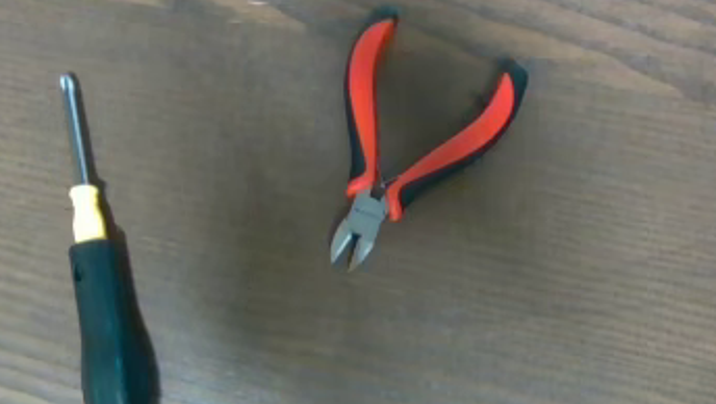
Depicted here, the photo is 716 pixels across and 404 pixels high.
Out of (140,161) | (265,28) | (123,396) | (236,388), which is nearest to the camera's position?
(123,396)

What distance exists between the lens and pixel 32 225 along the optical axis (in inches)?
10.36

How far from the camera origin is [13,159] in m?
0.270

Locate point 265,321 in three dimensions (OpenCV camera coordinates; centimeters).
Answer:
(-3.6, 4.7, 25.8)

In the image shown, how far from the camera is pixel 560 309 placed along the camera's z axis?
0.268 metres

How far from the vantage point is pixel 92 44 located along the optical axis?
0.940 feet

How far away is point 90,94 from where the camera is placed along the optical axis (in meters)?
0.280

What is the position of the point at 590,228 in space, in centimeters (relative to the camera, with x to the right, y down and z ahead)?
(9.3, 1.1, 27.8)

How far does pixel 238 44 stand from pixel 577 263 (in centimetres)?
16.6

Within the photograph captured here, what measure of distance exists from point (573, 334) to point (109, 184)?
0.194 metres

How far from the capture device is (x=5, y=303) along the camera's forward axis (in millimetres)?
254

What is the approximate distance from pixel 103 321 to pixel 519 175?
0.172 metres

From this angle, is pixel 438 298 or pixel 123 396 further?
pixel 438 298

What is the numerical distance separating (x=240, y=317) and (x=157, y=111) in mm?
93

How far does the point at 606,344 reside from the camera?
265 millimetres

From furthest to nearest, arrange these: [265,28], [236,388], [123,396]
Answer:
1. [265,28]
2. [236,388]
3. [123,396]

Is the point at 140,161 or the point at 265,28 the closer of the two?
the point at 140,161

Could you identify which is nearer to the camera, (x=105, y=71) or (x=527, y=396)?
(x=527, y=396)

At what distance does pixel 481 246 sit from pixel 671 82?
11.0cm

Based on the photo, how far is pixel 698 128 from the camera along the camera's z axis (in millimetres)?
293

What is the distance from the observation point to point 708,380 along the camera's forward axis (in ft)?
0.865

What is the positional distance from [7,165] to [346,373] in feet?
0.528

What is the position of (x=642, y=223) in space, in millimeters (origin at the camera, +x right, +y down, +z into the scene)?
(114, 9, 280)
